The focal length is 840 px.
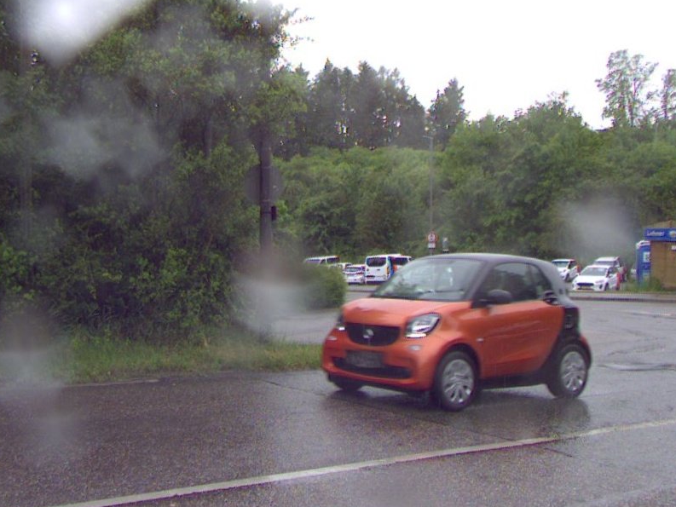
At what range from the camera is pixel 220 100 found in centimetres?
1128

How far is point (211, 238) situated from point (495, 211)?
56111 millimetres

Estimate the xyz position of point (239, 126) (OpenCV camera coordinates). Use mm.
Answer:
(-1425, -1747, 11913)

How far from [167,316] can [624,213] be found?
58.2 m

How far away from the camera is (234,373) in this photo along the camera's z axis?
1047 cm

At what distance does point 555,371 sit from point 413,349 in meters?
1.46

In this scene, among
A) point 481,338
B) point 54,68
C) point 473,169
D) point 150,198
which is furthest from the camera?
point 473,169

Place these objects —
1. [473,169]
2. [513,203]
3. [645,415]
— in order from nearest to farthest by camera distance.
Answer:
[645,415] < [513,203] < [473,169]

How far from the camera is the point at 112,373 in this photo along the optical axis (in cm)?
939

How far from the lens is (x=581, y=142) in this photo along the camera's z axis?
6613 centimetres

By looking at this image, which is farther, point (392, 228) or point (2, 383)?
point (392, 228)

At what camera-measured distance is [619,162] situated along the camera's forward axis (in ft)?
213

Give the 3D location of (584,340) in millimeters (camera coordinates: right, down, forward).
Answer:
(2671, 930, 9955)

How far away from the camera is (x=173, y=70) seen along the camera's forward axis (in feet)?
37.9

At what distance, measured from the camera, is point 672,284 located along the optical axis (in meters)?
36.6

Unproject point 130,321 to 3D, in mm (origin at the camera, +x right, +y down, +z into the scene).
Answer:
(-2831, 892, 11162)

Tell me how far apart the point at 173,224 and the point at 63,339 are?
2.45 m

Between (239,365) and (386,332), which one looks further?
(239,365)

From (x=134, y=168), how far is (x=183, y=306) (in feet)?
7.19

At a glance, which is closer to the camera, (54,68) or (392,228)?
(54,68)

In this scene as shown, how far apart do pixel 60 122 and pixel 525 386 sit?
7442mm

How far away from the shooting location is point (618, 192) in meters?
65.0

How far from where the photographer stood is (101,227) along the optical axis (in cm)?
1126
